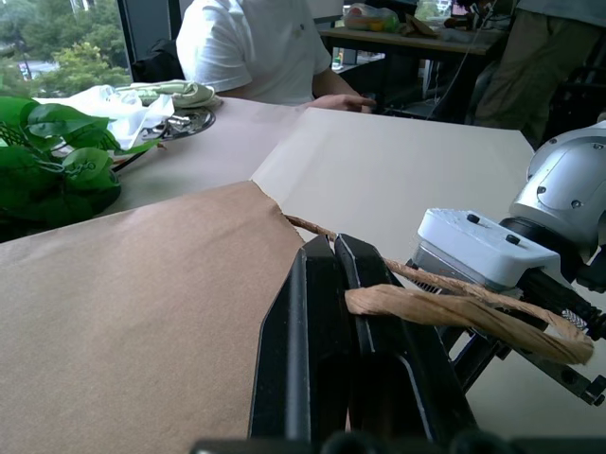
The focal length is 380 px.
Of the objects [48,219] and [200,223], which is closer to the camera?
[200,223]

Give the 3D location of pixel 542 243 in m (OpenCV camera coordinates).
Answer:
(0.116, 0.007, 0.179)

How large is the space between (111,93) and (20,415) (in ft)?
1.869

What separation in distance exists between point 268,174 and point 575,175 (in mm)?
322

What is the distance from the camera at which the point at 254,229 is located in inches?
6.34

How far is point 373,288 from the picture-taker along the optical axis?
0.212 ft

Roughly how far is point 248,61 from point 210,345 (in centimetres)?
87.0

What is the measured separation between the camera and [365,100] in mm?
889

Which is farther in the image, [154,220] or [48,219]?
[48,219]

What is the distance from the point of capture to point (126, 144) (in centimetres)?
45.7

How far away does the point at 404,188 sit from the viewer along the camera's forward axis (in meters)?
0.432

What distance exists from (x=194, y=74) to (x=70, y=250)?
77.0cm

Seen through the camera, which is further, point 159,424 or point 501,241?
point 501,241

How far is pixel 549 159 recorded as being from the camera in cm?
20.3

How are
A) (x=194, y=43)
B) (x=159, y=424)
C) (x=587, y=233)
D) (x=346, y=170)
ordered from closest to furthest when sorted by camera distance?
(x=159, y=424) < (x=587, y=233) < (x=346, y=170) < (x=194, y=43)

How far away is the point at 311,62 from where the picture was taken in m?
0.990

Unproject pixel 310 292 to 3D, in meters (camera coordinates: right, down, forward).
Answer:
(0.001, 0.011, 0.066)

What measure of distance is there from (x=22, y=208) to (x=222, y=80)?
0.614 metres

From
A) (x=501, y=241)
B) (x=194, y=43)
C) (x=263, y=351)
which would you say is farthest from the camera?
(x=194, y=43)

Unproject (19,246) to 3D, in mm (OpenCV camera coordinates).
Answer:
(-145, 9, 190)

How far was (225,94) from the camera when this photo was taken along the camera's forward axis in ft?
2.797

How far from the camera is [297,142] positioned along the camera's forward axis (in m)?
0.546

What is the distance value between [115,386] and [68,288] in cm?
5.7
